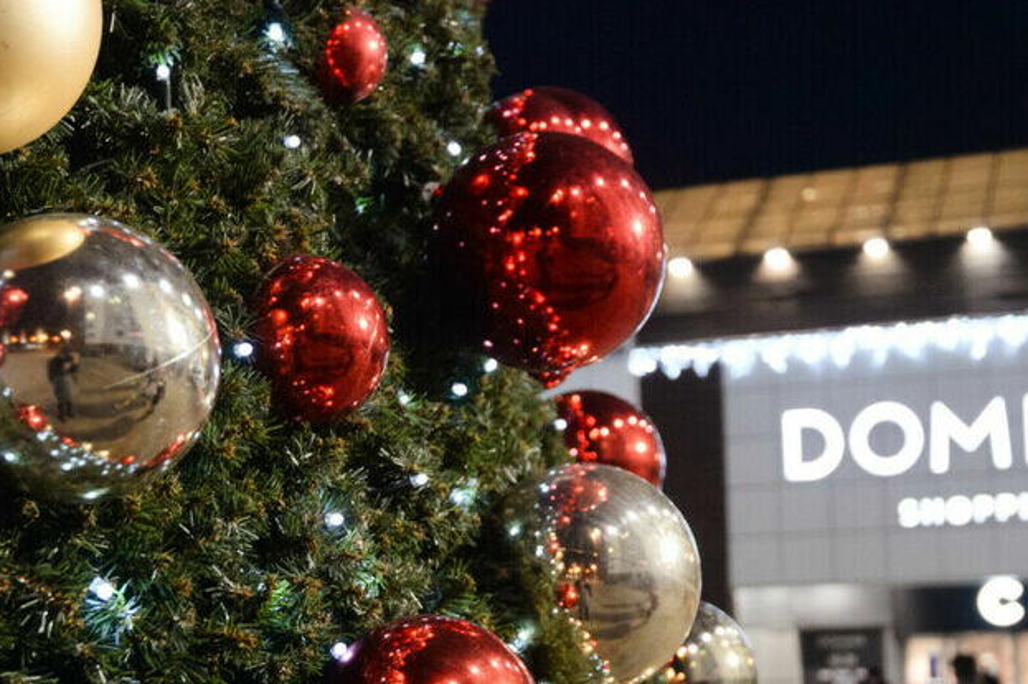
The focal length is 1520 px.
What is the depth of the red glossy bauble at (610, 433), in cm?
339.3
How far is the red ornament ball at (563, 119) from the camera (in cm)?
301.6
